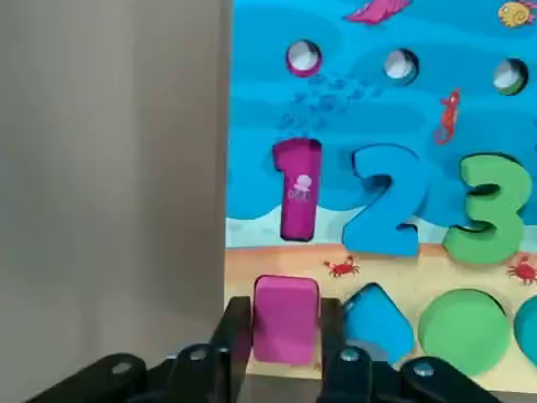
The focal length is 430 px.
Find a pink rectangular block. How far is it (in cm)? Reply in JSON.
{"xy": [286, 319], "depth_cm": 15.4}
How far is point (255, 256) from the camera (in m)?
0.169
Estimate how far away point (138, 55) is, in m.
0.153
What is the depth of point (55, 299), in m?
0.177
